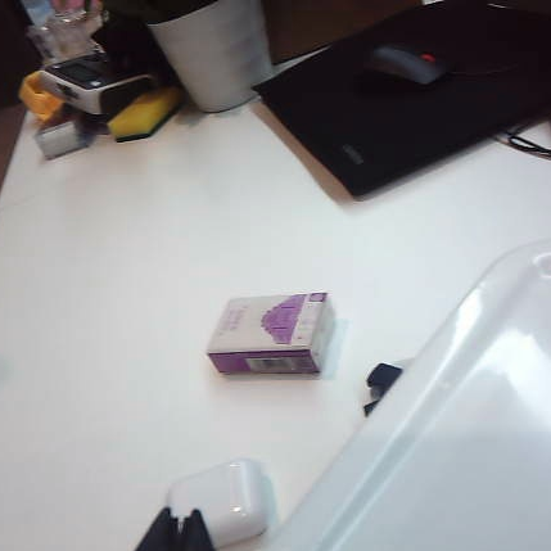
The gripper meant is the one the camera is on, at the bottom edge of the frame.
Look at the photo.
Operator: lateral delta fingertips to the white-and-purple box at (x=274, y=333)
Give it in m. A rough figure will do.
Robot: That's 0.03 metres to the right.
Operator: how much further does the gripper need to advance to be level with the white-and-purple box
Give it in m. A rough figure will do.
Robot: Approximately 0.25 metres.
